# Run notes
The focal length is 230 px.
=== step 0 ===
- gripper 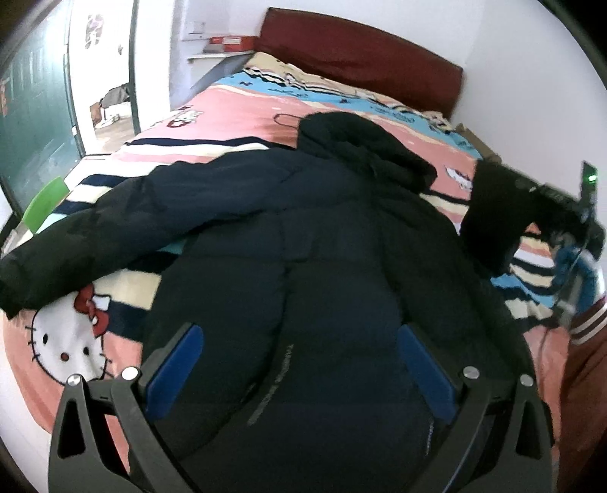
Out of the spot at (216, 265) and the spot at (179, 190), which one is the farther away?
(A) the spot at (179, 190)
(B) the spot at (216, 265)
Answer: A
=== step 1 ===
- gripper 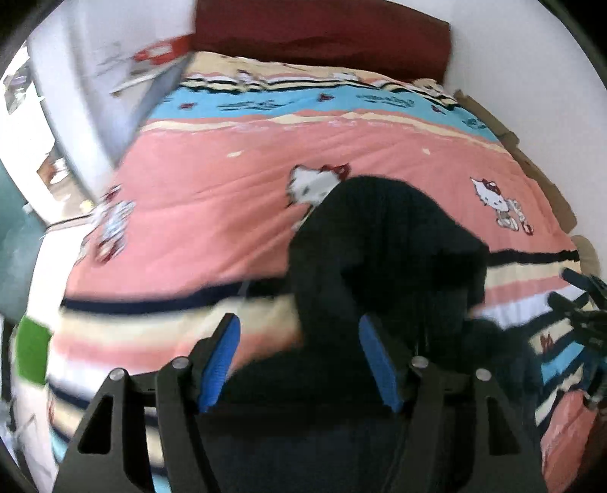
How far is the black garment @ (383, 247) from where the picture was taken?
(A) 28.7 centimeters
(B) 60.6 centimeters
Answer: A
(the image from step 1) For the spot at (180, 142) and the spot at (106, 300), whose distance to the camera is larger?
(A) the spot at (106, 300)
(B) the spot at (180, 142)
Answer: B
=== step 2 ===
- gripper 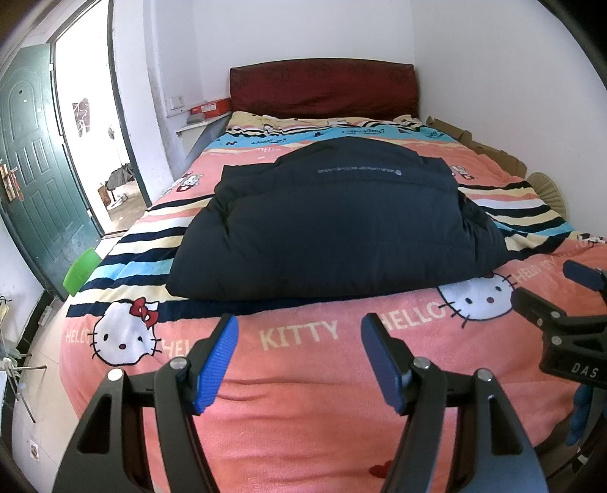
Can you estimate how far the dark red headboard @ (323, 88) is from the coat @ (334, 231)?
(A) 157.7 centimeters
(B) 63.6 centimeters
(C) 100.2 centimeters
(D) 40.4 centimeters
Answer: A
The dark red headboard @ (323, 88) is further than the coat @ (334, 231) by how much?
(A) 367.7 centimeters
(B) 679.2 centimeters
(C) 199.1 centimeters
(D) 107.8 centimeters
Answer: D
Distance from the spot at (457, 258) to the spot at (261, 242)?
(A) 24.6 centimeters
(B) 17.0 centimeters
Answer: A
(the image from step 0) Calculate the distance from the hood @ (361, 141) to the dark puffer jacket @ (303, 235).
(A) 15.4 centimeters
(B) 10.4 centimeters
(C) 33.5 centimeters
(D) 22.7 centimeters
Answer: C
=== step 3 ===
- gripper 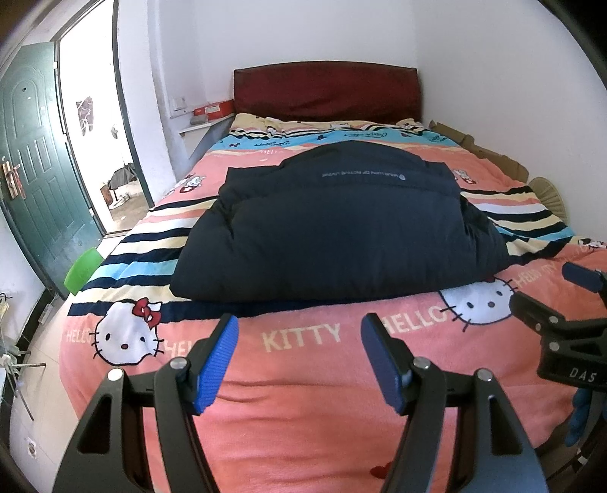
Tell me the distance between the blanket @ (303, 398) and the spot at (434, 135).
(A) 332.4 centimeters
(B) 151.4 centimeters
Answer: B
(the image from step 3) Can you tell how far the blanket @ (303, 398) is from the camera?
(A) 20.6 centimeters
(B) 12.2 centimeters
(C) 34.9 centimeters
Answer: A
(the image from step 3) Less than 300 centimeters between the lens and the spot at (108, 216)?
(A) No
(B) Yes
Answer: B
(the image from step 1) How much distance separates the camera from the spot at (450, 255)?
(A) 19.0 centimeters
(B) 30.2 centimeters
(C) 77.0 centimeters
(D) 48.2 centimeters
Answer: B
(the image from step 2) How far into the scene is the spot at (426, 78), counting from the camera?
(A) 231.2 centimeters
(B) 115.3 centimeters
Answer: B
